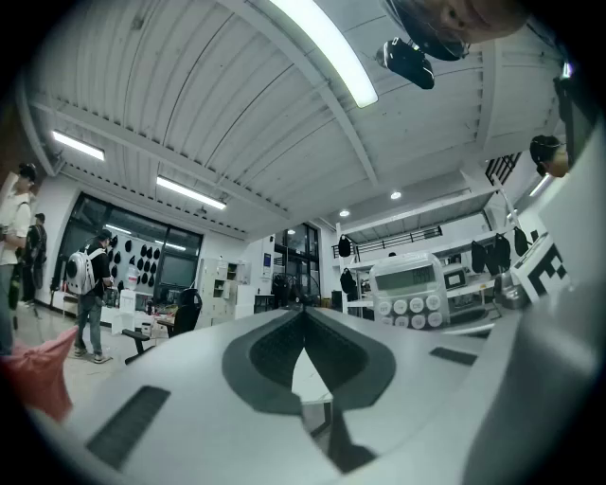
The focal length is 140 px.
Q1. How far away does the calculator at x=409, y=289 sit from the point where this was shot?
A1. About 147 mm.

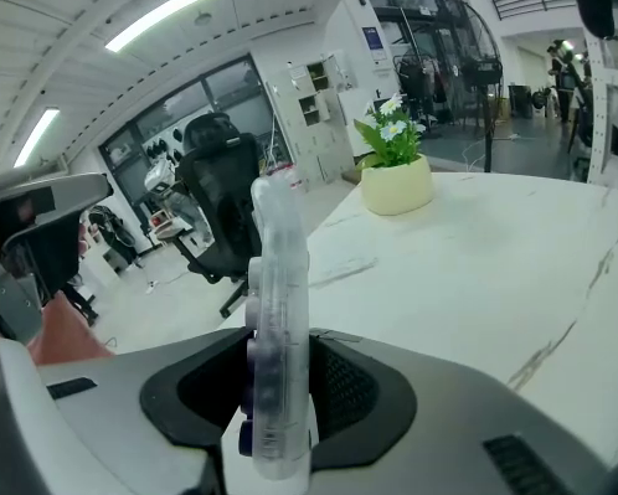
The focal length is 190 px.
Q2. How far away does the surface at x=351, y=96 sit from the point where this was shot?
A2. About 2250 mm.

